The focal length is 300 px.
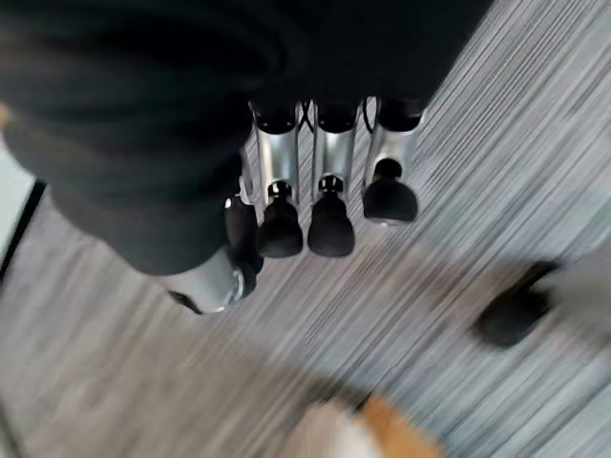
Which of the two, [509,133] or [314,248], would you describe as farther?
[509,133]

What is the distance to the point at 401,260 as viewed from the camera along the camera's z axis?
514 millimetres

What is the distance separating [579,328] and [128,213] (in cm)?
58.7

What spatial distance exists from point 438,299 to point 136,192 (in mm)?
517

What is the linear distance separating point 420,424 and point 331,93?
0.560 m

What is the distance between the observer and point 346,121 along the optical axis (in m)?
0.119

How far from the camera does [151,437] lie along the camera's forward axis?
671 millimetres

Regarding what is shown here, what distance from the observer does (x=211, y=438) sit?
24.29 inches

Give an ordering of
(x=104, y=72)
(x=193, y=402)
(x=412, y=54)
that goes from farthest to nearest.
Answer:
(x=193, y=402), (x=412, y=54), (x=104, y=72)

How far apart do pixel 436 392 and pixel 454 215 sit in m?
0.286

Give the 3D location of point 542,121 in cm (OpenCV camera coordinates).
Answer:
(38.5, -18.7, 46.1)

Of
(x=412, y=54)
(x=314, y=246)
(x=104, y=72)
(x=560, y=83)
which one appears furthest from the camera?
(x=560, y=83)

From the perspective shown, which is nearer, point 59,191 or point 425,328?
point 59,191

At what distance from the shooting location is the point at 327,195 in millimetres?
127

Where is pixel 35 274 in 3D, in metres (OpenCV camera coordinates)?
(-0.712, 0.086, 0.842)

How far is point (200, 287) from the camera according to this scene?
9.0cm

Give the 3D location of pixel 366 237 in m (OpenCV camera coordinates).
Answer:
(0.134, -0.012, 0.536)

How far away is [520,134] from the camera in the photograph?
0.469 m

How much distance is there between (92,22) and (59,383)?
1.020 meters

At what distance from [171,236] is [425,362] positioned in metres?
0.522

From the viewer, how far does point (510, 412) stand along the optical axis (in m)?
0.448

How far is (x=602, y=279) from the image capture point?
32.1 cm

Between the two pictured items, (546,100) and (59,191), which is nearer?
(59,191)
